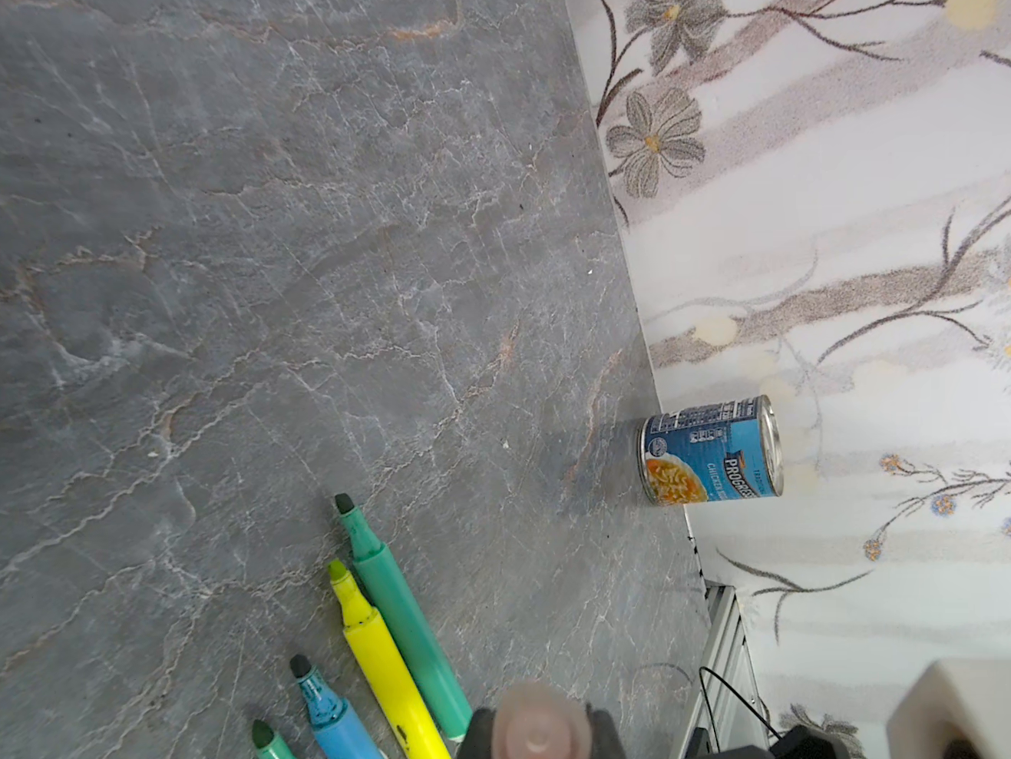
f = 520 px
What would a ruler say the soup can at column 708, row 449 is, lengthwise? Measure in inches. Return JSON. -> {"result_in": 4.6}
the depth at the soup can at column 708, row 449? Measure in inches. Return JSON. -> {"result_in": 17.3}
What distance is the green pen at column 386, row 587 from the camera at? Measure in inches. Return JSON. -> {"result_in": 8.3}
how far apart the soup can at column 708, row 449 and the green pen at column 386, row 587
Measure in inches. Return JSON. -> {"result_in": 12.2}
